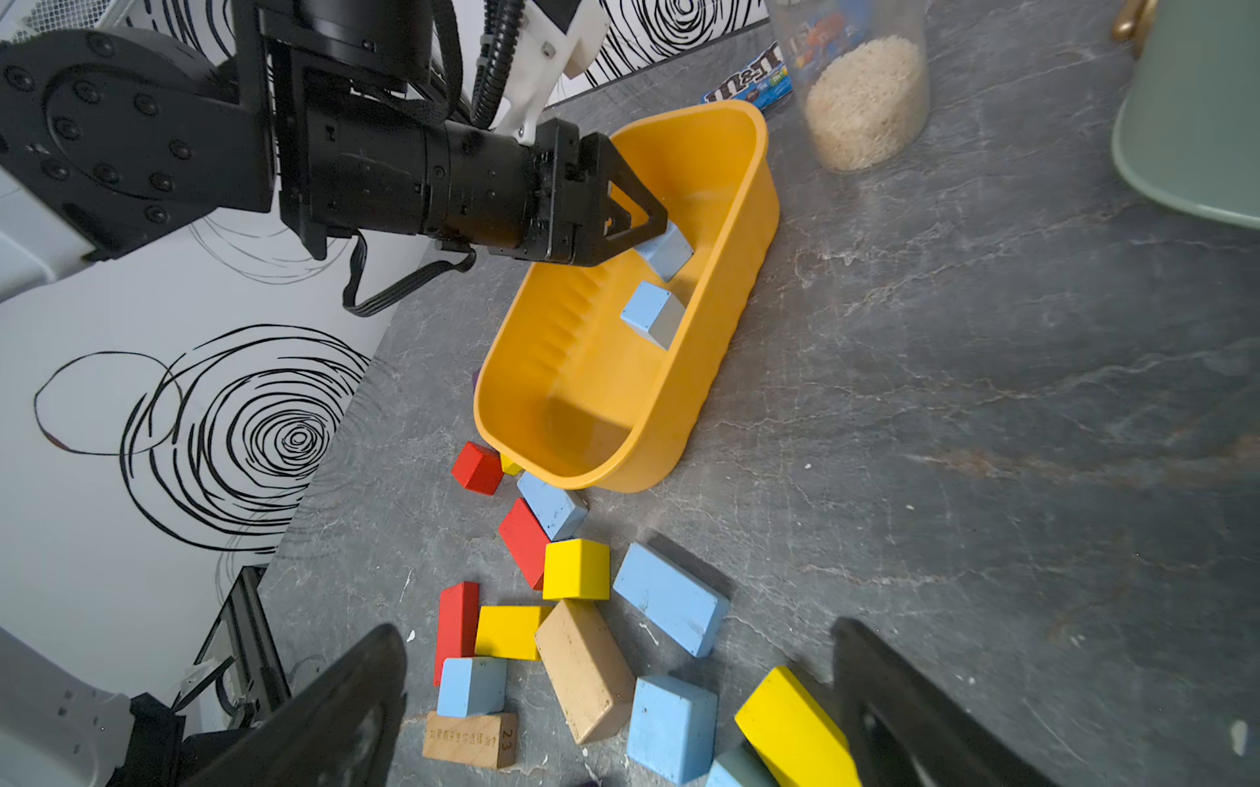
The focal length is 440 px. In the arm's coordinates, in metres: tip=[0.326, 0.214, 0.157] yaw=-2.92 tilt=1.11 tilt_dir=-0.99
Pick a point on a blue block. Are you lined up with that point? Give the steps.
Blue block: at (671, 597)
Going straight down, the gripper lands at: (807, 656)
Gap right in the image ≈ -0.060 m
Gap up in the image ≈ 0.026 m
Image right, in the arm's axes = (cos(yaw), sin(yaw)) = (cos(-2.92), sin(-2.92)) = (-0.976, -0.220)
Image up, in the arm's axes = (-sin(yaw), cos(yaw)) = (0.220, -0.976)
Move = gap right × image right + gap up × image up = -0.060 × (-0.976, -0.220) + 0.026 × (0.220, -0.976) = (0.064, -0.012) m
Goal = tip + move = (0.326, 0.214) + (0.064, -0.012) = (0.390, 0.202) m
Length of the move = √(0.064² + (-0.012)²) = 0.065 m
Lined up (within 0.02 m)? 0.065 ≥ 0.02, so no
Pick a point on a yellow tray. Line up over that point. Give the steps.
Yellow tray: at (588, 403)
Going straight down, the gripper lands at: (807, 656)
Gap right in the image ≈ -0.129 m
Gap up in the image ≈ 0.159 m
Image right, in the arm's axes = (cos(yaw), sin(yaw)) = (cos(-2.92), sin(-2.92)) = (-0.976, -0.220)
Image up, in the arm's axes = (-sin(yaw), cos(yaw)) = (0.220, -0.976)
Move = gap right × image right + gap up × image up = -0.129 × (-0.976, -0.220) + 0.159 × (0.220, -0.976) = (0.161, -0.127) m
Goal = tip + move = (0.326, 0.214) + (0.161, -0.127) = (0.487, 0.087) m
Length of the move = √(0.161² + (-0.127)²) = 0.205 m
Lined up before the move (within 0.02 m)? 0.205 ≥ 0.02, so no
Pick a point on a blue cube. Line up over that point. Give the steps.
Blue cube: at (474, 679)
Going straight down, the gripper lands at: (807, 656)
Gap right in the image ≈ -0.197 m
Gap up in the image ≈ -0.012 m
Image right, in the arm's axes = (cos(yaw), sin(yaw)) = (cos(-2.92), sin(-2.92)) = (-0.976, -0.220)
Image up, in the arm's axes = (-sin(yaw), cos(yaw)) = (0.220, -0.976)
Move = gap right × image right + gap up × image up = -0.197 × (-0.976, -0.220) + (-0.012) × (0.220, -0.976) = (0.190, 0.055) m
Goal = tip + move = (0.326, 0.214) + (0.190, 0.055) = (0.516, 0.269) m
Length of the move = √(0.190² + 0.055²) = 0.198 m
Lined up before the move (within 0.02 m)? 0.198 ≥ 0.02, so no
